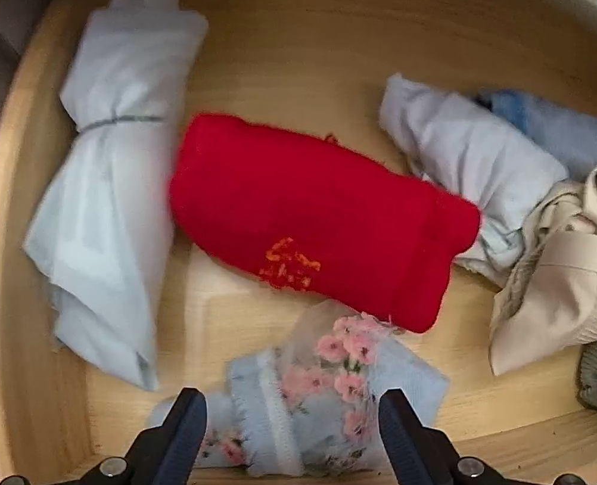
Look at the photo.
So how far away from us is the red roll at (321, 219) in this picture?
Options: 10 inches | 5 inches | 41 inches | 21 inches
5 inches
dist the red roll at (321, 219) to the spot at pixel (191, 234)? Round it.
2 inches
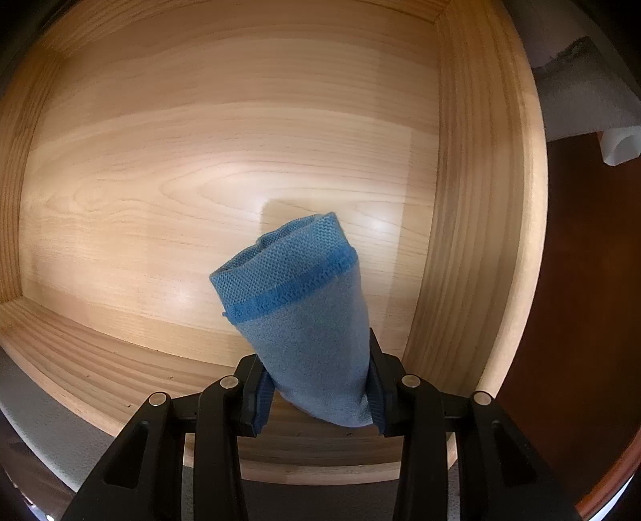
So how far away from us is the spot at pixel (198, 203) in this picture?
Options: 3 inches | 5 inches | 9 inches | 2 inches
5 inches
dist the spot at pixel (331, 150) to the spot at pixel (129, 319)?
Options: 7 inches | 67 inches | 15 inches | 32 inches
7 inches
